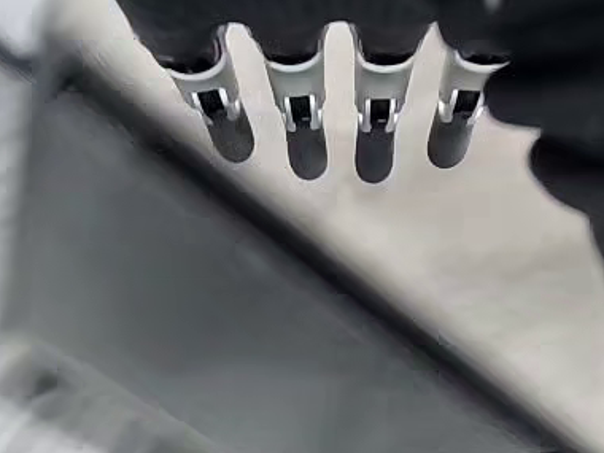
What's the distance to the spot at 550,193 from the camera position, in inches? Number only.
3.6
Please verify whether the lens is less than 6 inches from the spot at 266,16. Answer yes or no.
yes
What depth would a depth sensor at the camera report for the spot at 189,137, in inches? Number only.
12.9
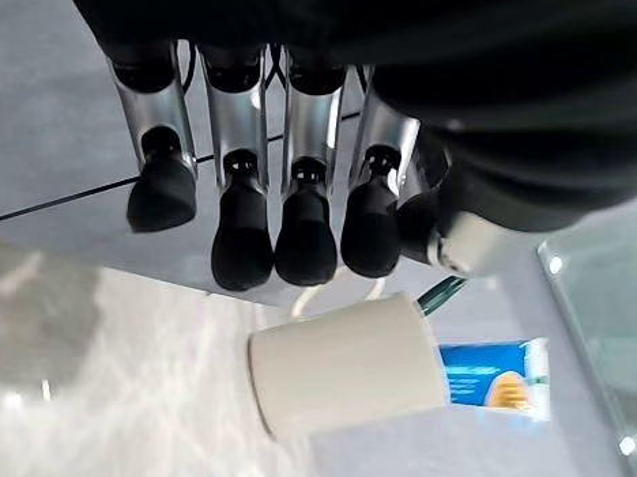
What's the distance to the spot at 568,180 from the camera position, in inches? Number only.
2.8
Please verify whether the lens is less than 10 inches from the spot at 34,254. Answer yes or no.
yes
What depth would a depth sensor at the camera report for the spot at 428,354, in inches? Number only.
11.7
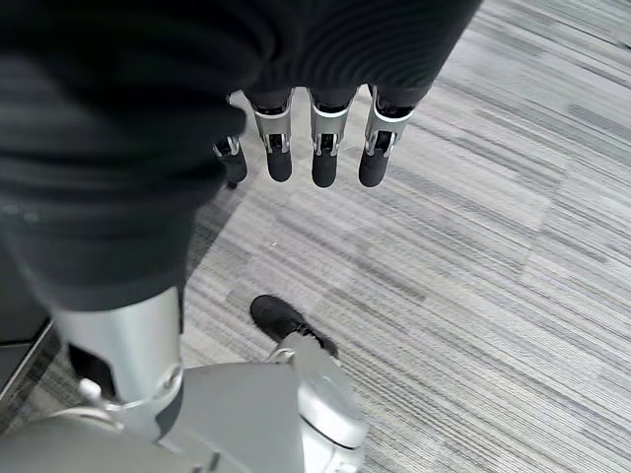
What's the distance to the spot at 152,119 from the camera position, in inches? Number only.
2.1
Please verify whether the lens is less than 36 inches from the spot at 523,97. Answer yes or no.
yes
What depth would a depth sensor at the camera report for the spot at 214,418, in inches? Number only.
5.9
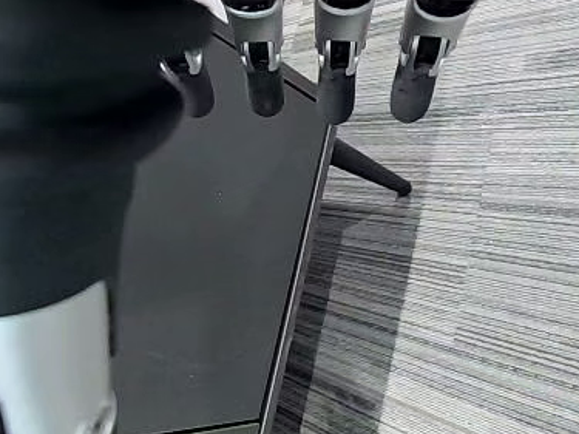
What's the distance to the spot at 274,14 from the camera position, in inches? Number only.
5.5
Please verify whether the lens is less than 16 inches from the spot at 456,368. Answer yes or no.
no
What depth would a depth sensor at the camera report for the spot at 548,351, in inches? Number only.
21.9
